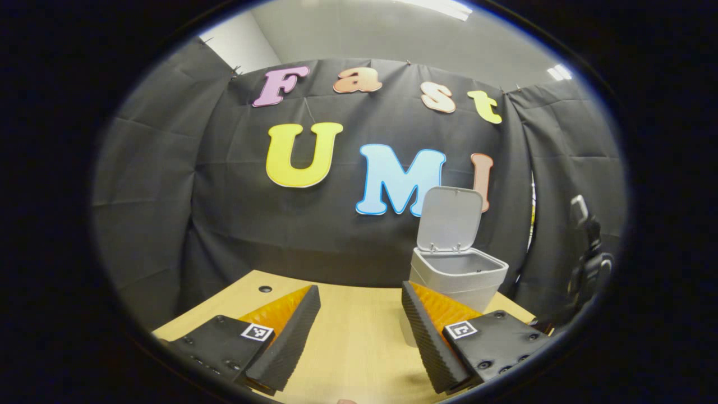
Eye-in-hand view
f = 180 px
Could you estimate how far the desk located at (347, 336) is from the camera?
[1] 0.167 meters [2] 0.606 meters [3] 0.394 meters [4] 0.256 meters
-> 3
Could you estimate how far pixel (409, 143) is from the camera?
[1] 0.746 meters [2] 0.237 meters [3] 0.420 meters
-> 1
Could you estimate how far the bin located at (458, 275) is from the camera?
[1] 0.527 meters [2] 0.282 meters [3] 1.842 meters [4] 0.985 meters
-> 2
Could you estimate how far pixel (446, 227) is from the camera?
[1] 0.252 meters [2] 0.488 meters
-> 2
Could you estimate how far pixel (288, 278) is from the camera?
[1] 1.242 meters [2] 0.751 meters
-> 2
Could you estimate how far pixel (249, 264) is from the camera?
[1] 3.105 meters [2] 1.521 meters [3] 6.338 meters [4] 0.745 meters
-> 4
